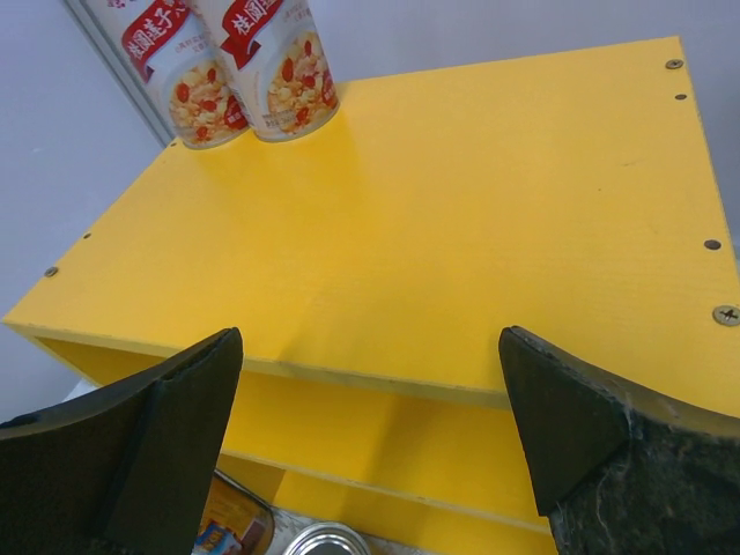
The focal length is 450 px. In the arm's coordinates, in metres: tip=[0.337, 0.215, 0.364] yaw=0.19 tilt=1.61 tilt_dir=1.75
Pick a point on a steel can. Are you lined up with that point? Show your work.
Steel can: at (325, 538)
Where the gripper would land, going straight down: (386, 367)
Error right in the picture ≈ -0.113 m
Error up in the picture ≈ 0.001 m
Picture right, in the arm's axes = (cos(yaw), sin(yaw)) = (cos(0.19), sin(0.19)) = (0.982, 0.189)
Picture up, in the arm's axes = (-sin(yaw), cos(yaw)) = (-0.189, 0.982)
Move = error right × picture right + error up × picture up = -0.113 × (0.982, 0.189) + 0.001 × (-0.189, 0.982) = (-0.111, -0.020) m
Goal = tip + move = (0.337, 0.215) + (-0.111, -0.020) = (0.226, 0.195) m
Length of the move = √((-0.111)² + (-0.020)²) = 0.113 m
Lined up (within 0.02 m)? 0.113 ≥ 0.02, so no
